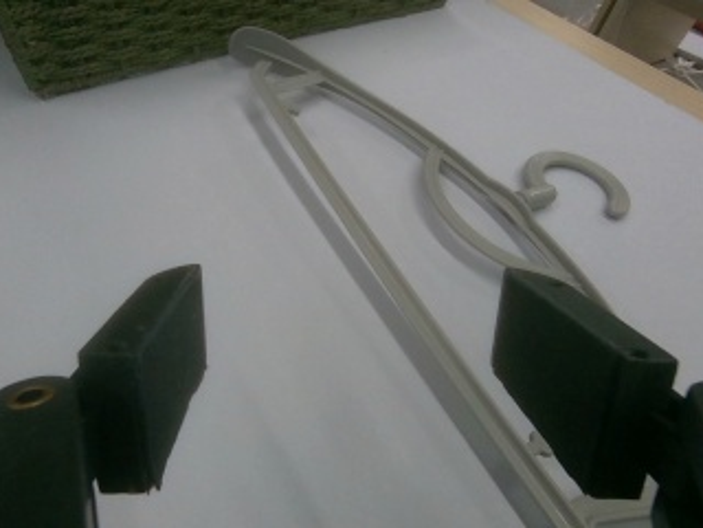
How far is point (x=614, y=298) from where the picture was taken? Roughly 26 centimetres.
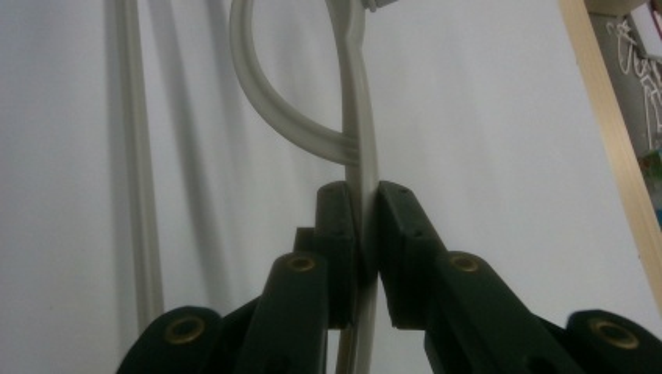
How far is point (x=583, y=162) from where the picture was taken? Roughly 31 centimetres.
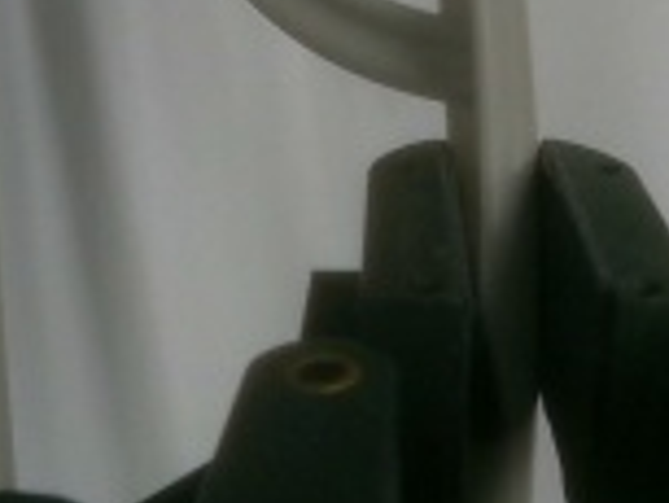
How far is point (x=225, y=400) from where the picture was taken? Roughly 21 centimetres.
